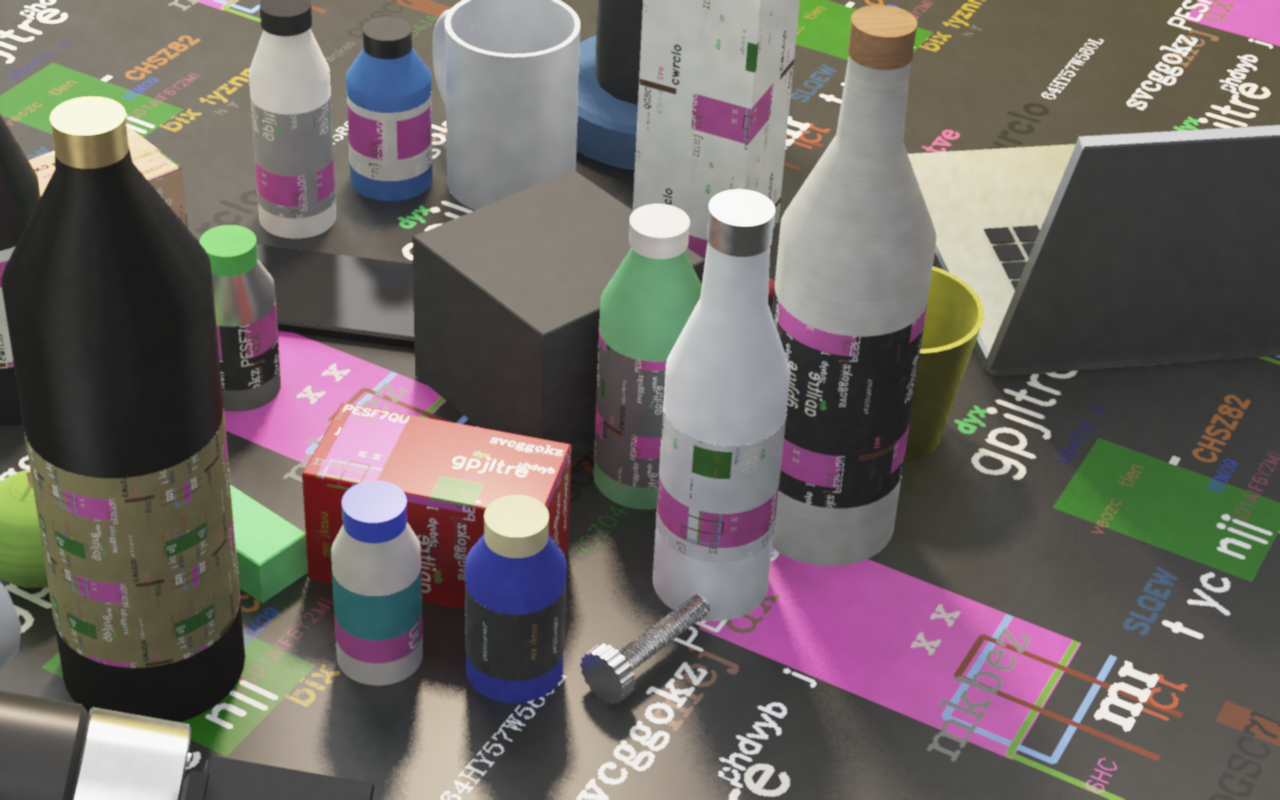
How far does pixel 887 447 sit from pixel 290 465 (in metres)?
0.327

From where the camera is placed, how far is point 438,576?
45.46 inches

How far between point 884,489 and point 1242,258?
0.256 meters

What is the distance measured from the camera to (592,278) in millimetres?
1231

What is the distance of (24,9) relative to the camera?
1629 millimetres

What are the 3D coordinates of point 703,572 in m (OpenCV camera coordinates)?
(0.032, 0.086, 1.147)

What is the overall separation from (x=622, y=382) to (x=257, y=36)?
1.830 ft

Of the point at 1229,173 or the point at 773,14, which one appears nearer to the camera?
the point at 1229,173

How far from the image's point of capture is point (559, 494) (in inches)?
45.41

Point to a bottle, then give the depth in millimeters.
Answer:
[292,124], 1369 millimeters

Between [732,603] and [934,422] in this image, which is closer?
[732,603]

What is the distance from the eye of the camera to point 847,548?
1.197 m

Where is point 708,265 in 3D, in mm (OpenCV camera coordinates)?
(32, -62, 1061)

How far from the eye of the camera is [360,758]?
42.65 inches

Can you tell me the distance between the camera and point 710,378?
1.079m

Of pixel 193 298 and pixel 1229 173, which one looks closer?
pixel 193 298

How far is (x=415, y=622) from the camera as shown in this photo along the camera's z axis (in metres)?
1.111

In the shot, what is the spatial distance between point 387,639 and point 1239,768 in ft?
1.357
